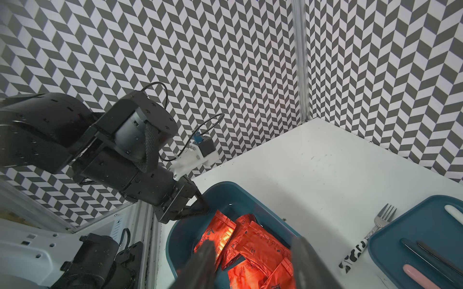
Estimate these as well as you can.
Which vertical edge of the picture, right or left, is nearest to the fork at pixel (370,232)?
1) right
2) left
1
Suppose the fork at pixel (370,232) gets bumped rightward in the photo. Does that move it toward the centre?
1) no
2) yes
1
